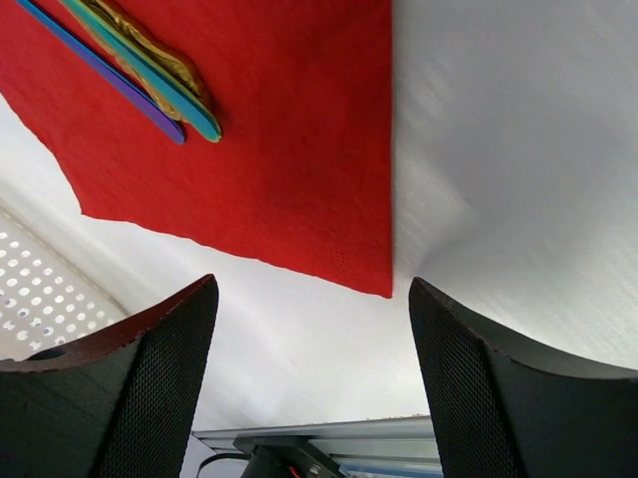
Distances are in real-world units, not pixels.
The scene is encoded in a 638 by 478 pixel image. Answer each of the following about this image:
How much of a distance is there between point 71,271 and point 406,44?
0.341 m

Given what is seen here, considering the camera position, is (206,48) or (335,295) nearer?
(206,48)

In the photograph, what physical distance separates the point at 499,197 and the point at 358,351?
0.416 ft

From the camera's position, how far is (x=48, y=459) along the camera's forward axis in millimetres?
62

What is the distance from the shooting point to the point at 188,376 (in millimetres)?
116

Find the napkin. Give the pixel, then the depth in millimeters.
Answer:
(279, 149), 138 millimeters

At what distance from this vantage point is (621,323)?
0.121 meters

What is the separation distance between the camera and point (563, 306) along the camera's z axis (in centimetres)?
12.7

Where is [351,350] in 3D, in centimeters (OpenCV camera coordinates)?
(1.7, 6.1, 21.4)

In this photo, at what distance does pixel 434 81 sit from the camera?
0.323 ft

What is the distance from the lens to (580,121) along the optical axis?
8.9 cm

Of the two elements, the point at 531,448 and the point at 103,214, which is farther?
the point at 103,214

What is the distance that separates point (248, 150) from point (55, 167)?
0.519 ft

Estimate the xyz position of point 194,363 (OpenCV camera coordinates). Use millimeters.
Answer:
(-39, 39, 120)

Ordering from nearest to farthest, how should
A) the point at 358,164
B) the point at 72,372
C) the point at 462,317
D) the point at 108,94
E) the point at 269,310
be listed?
the point at 72,372 → the point at 462,317 → the point at 358,164 → the point at 108,94 → the point at 269,310

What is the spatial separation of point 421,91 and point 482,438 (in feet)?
0.277

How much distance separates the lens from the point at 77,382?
0.208 ft

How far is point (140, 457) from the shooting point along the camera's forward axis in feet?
0.282
